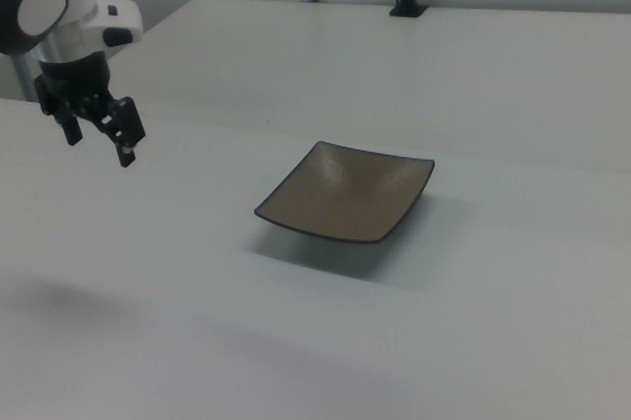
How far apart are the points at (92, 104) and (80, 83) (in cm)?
4.2
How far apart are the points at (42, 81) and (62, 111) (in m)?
0.044
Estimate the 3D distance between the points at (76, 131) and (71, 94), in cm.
12.9
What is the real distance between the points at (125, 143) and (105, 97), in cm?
6.0
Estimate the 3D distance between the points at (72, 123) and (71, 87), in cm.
12.6
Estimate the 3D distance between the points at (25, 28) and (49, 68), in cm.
13.9
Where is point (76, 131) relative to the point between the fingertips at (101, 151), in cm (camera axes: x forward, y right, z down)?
1.1, -3.6, -2.6
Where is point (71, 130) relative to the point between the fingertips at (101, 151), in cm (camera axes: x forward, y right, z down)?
0.2, -4.0, -2.8
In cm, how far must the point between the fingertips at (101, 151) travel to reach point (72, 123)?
5.2
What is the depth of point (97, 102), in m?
0.955
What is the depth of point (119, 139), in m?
0.983
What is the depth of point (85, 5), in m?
0.878
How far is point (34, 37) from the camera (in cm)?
79.2
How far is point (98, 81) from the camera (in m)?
0.942
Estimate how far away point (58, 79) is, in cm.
92.1
